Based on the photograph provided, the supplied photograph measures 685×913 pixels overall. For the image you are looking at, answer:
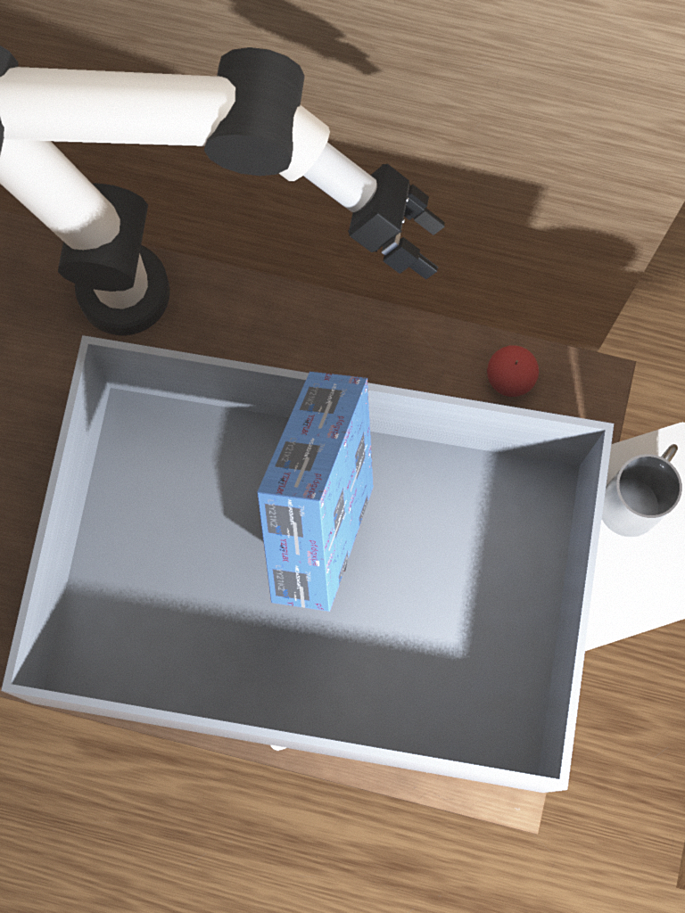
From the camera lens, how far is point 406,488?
1.730 m

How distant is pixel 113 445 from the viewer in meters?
1.739

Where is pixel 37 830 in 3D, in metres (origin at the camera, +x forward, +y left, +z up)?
(2.252, 0.481, -0.590)

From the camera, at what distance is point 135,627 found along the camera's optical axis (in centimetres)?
168.5

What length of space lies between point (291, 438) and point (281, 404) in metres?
0.252

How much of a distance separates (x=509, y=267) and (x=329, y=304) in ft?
1.365

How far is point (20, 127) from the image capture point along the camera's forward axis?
1.334 m

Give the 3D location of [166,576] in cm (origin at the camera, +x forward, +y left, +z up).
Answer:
(170.0, 21.0, -14.3)

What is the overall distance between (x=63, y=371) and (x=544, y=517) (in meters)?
0.617

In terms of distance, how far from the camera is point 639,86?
154.7 centimetres

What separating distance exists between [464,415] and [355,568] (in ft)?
0.769

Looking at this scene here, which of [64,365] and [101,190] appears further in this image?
[64,365]

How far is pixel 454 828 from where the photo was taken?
88.93 inches

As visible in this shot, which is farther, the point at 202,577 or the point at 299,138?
the point at 202,577

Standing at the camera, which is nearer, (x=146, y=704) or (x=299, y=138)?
(x=299, y=138)

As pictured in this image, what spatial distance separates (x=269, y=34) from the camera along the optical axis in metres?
1.634

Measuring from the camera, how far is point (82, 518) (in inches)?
67.57
